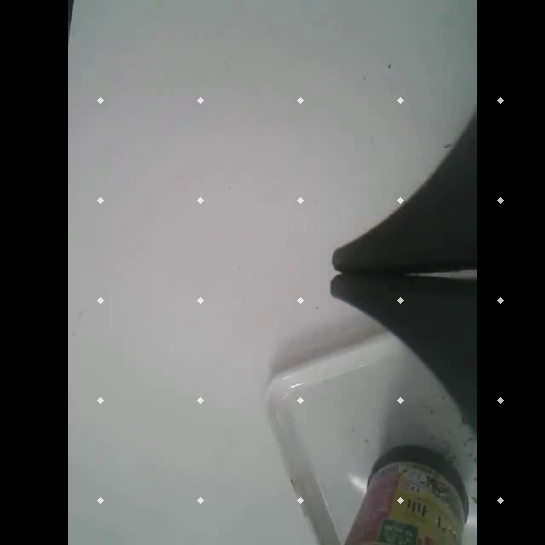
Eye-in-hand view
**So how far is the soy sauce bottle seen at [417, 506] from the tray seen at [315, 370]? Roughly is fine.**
~13 centimeters.

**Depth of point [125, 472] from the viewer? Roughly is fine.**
~44 centimeters.

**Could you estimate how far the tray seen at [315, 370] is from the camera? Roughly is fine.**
~34 centimeters.

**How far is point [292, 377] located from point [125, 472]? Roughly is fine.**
~22 centimeters.

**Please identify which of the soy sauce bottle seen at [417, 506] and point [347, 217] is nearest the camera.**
The soy sauce bottle seen at [417, 506].

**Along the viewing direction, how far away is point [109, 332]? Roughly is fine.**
~44 centimeters.

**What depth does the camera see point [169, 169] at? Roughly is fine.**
~41 centimeters.

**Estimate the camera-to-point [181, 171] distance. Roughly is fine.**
~40 centimeters.

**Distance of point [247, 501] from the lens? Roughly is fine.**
~38 centimeters.

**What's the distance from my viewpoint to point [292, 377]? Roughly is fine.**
~35 centimeters.

